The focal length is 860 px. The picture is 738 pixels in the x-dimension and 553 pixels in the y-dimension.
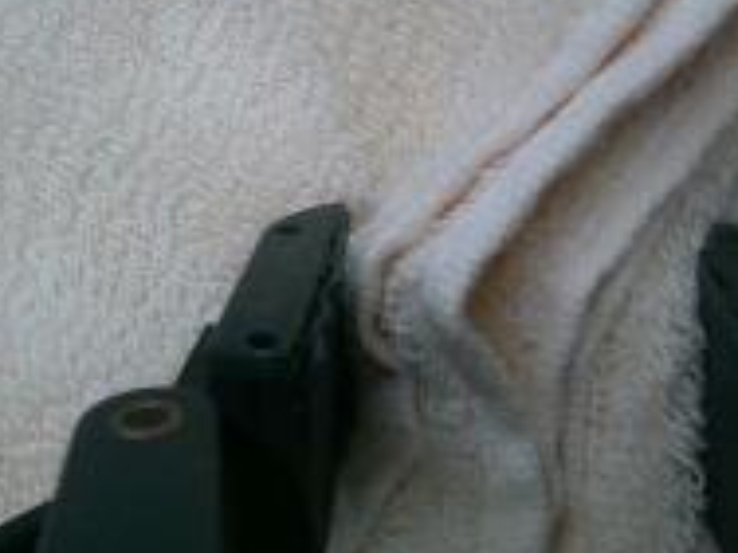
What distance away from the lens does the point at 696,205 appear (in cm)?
8.0

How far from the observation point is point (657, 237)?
0.078 m

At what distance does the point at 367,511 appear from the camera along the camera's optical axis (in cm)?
8.2

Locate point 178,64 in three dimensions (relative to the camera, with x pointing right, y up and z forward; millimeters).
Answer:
(-20, 22, 89)

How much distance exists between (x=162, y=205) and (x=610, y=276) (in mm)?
44

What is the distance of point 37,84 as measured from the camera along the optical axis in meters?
0.093

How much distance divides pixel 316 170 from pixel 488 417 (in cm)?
2.9

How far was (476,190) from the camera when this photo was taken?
0.246ft

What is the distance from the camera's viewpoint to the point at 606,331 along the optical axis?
7.7cm

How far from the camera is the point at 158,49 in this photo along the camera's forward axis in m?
0.090

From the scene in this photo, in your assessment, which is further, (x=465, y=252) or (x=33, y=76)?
(x=33, y=76)

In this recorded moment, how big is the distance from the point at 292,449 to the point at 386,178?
27 mm

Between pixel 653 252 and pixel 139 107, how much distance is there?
0.054 metres

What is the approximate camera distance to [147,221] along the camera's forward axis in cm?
8.7

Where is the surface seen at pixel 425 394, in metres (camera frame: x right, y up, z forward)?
(0.005, -0.011, 0.078)

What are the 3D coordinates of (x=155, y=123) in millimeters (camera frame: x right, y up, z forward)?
(-22, 16, 89)

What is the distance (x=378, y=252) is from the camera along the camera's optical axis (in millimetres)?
77

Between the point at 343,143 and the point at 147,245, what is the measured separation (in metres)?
0.022
